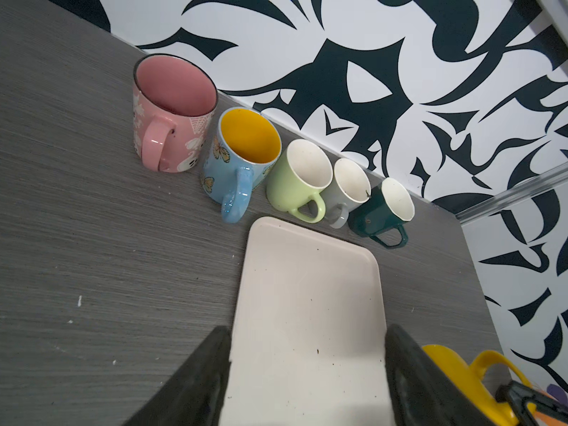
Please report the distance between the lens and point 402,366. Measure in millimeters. 73mm
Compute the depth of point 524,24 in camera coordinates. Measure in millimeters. 351mm
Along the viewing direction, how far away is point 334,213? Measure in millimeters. 394mm
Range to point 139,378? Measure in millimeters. 261mm
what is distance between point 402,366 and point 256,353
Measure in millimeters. 280mm
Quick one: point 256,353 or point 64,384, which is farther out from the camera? Point 256,353
